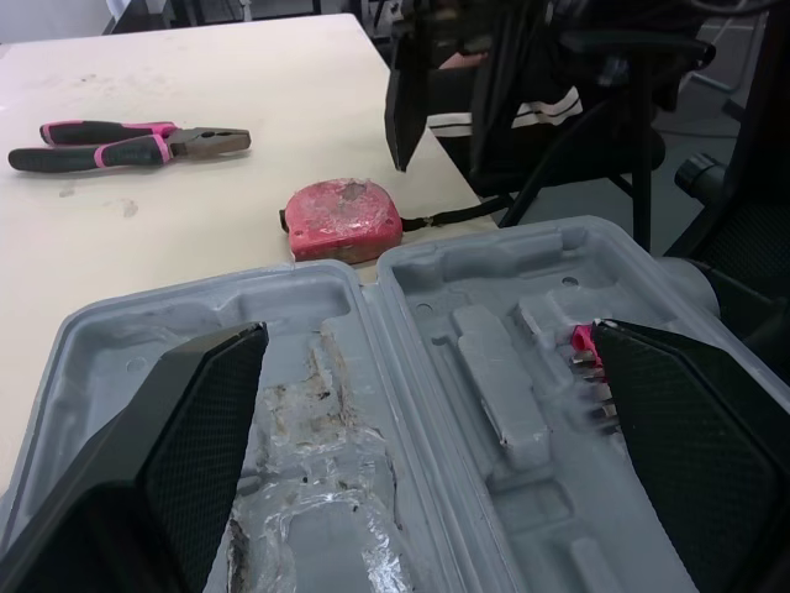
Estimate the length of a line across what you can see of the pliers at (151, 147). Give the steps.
Actual span ≈ 15.1 cm
Edges: (49, 147), (248, 147)
Apparent span = 248 − 49 = 199 px
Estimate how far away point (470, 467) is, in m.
0.147
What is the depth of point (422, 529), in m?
0.142
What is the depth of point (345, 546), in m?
0.145
